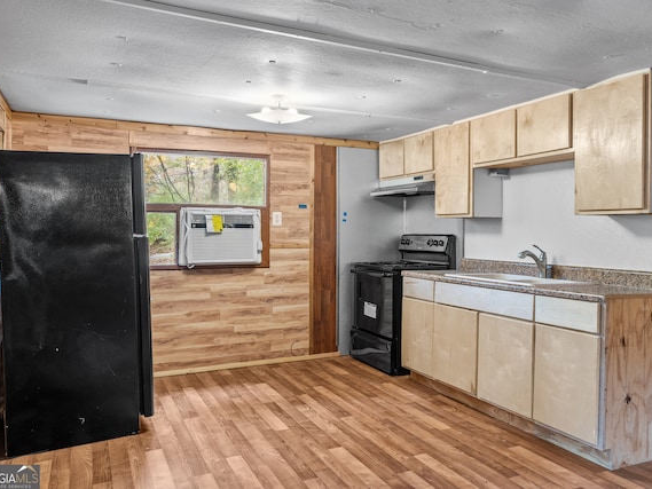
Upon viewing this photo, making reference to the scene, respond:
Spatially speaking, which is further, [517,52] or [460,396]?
[460,396]

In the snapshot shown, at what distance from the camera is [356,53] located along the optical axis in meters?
2.72

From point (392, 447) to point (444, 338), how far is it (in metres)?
1.11

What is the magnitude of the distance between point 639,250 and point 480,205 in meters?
1.27

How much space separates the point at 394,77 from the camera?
3149 millimetres

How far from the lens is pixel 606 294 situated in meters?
2.78

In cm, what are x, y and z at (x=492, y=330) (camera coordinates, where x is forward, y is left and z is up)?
(352, -110, -57)

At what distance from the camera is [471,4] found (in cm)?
213

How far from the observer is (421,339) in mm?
4271

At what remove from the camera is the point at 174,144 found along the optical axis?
4714 mm

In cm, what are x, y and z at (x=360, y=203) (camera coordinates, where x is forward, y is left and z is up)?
(550, -35, 42)

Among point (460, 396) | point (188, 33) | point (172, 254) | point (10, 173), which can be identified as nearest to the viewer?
point (188, 33)

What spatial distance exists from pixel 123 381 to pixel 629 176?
3214 mm

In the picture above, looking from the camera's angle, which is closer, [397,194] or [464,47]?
[464,47]

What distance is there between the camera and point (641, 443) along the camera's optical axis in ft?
9.51

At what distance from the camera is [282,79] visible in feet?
10.6

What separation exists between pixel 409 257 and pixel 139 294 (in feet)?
9.43

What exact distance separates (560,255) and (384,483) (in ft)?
7.02

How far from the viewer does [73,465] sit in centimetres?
289

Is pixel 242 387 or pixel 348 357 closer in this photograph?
pixel 242 387

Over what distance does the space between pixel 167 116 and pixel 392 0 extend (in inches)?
106

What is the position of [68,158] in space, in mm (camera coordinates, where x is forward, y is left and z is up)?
(3172, 1518, 507)

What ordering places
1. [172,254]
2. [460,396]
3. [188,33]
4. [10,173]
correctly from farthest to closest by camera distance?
[172,254] → [460,396] → [10,173] → [188,33]
